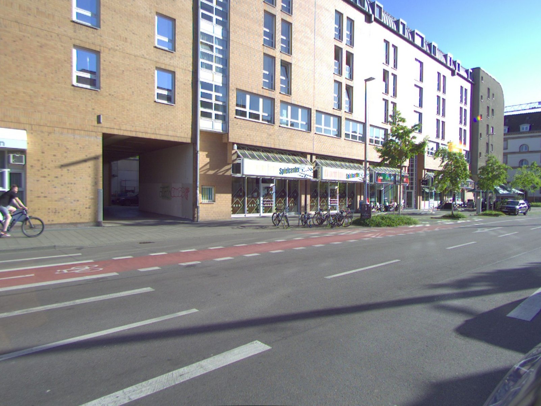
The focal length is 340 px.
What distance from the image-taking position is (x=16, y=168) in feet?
44.1

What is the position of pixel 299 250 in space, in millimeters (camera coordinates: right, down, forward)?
(853, 1358, 10116)

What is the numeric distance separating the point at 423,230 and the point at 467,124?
3902 cm

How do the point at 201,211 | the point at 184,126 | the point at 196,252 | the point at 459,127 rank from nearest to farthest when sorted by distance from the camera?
the point at 196,252, the point at 184,126, the point at 201,211, the point at 459,127

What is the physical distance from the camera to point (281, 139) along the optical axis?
77.3 feet

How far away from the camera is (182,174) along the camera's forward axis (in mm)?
19951

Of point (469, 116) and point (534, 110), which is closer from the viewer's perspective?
point (469, 116)

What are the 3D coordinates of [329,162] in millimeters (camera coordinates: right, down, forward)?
(4702, -3135, 27047)

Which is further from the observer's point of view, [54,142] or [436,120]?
[436,120]

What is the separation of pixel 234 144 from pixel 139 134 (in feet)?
19.9

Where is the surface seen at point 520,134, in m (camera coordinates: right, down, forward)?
(54.29, -14.23, 75.36)

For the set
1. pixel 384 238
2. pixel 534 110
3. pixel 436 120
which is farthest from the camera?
pixel 534 110

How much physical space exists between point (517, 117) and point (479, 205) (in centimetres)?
5690

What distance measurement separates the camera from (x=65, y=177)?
571 inches

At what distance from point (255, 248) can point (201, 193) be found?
10.6m

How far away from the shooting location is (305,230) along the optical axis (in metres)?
16.5

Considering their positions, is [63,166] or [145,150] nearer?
[63,166]

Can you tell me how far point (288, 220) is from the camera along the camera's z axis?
21306mm

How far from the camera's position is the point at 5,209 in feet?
36.2

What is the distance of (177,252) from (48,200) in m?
8.40

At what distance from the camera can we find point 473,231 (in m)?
16.3

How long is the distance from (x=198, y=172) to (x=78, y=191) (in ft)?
20.6

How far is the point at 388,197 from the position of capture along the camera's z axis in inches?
1495
